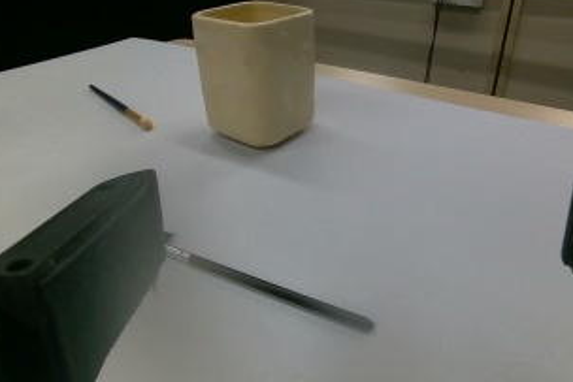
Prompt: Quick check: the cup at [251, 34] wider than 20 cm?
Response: no

